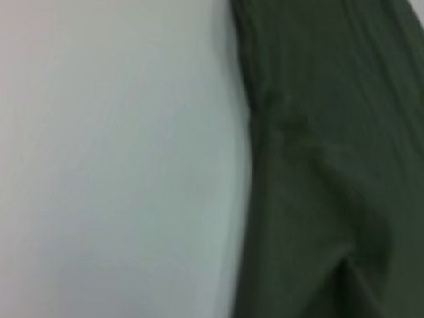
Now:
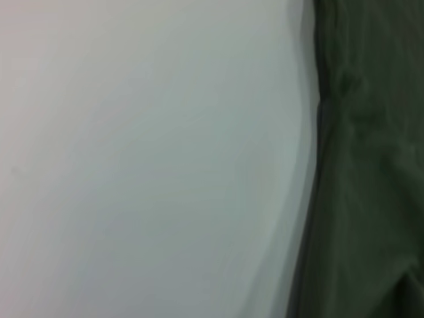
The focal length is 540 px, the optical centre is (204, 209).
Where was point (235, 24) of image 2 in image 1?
[163, 56]
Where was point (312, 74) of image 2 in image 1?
[239, 92]
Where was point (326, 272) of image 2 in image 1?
[269, 264]
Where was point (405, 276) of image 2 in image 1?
[344, 262]
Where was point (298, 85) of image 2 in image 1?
[227, 103]
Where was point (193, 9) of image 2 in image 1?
[123, 47]
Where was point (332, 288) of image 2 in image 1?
[276, 277]
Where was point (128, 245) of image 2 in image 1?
[86, 256]
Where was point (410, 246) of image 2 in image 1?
[345, 235]
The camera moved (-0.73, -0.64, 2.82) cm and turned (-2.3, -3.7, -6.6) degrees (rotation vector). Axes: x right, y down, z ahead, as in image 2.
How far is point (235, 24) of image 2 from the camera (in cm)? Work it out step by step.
Same point in image 1: (163, 56)
Lens distortion: small
Without the rotation = (163, 56) rotated by (2.3, 3.7, 6.6) degrees = (217, 31)
Shift in x = 217 - 235 = -18 px
Pixels from centre = 217 - 204 = 13 px
Depth = (focal length · move right - pixels from centre · move ahead) / shift = (540 · (-0.73) - 13 · 2.82) / (-18) = (-394.2 - 36.66) / (-18) = -430.86 / (-18) = 23.9 cm
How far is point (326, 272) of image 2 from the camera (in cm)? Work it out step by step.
Same point in image 1: (269, 264)
Lens distortion: small
Without the rotation = (269, 264) rotated by (2.3, 3.7, 6.6) degrees = (299, 252)
Shift in x = 299 - 326 = -27 px
Pixels from centre = 299 - 204 = 95 px
Depth = (focal length · move right - pixels from centre · move ahead) / shift = (540 · (-0.73) - 95 · 2.82) / (-27) = (-394.2 - 267.9) / (-27) = -662.1 / (-27) = 24.5 cm
